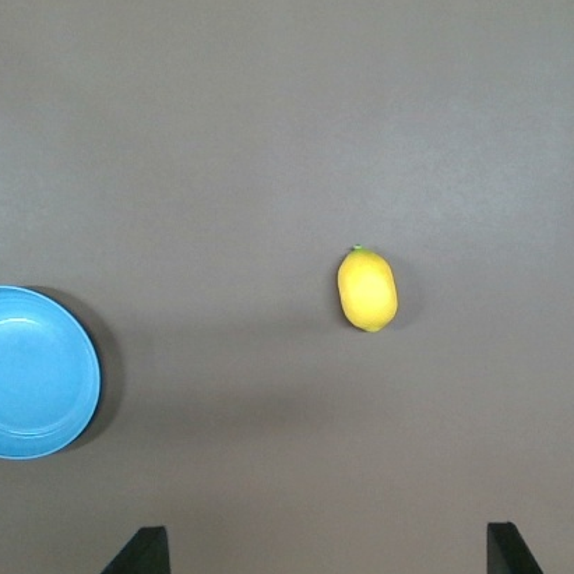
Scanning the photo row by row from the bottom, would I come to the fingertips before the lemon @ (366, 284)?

yes

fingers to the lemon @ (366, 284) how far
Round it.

16 inches

